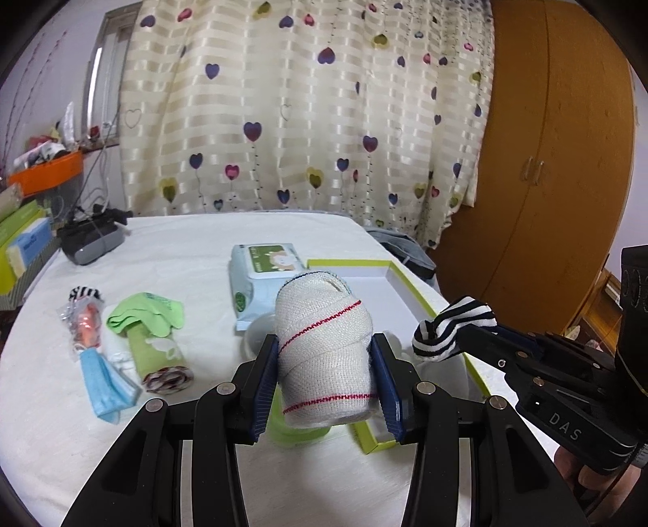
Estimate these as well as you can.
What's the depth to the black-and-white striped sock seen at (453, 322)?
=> It's roughly 13.9 cm from the lens.
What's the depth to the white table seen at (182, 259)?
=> It's roughly 37.9 cm from the lens.
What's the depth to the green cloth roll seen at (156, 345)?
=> It's roughly 19.9 cm from the lens.
